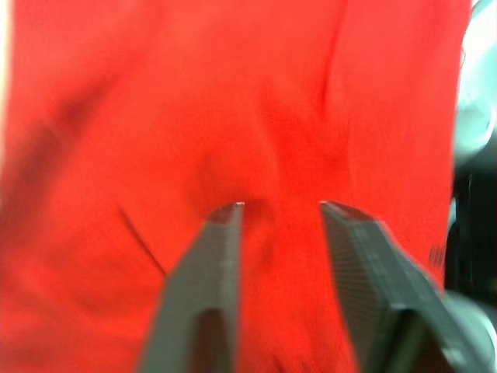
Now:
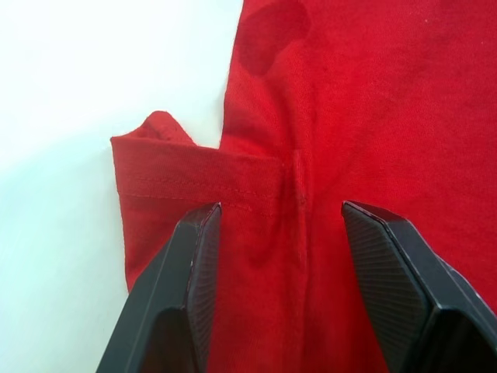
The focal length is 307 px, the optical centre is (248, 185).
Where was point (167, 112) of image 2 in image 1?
out of view
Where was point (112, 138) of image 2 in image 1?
out of view
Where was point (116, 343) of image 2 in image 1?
on the gripper
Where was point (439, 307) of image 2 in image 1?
on the gripper
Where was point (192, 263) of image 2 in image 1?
on the gripper
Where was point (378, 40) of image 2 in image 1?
out of view
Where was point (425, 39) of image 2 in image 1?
out of view
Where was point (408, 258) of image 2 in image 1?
on the gripper
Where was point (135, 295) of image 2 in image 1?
on the gripper
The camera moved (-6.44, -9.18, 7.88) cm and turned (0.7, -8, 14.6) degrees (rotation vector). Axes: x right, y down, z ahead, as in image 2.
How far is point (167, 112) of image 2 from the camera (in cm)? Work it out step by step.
In image 1: out of view, so can't triangulate
Depth ≈ 13.2 cm
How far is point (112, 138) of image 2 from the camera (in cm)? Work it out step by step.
In image 1: out of view, so can't triangulate
Depth ≈ 10.3 cm
